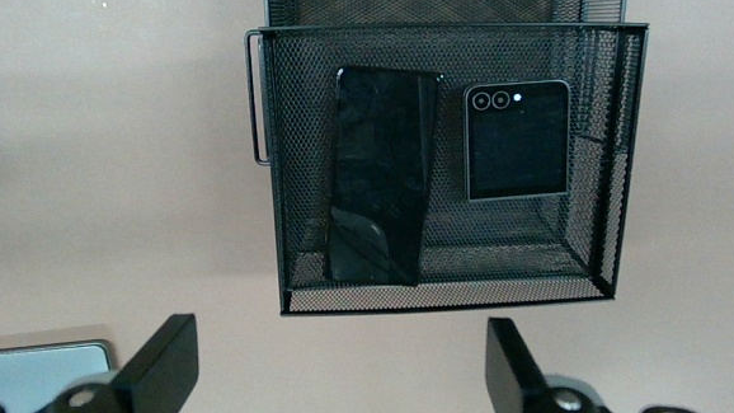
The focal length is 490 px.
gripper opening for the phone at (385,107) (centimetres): 6.6
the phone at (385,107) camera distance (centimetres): 32.7
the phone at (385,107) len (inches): 6.1
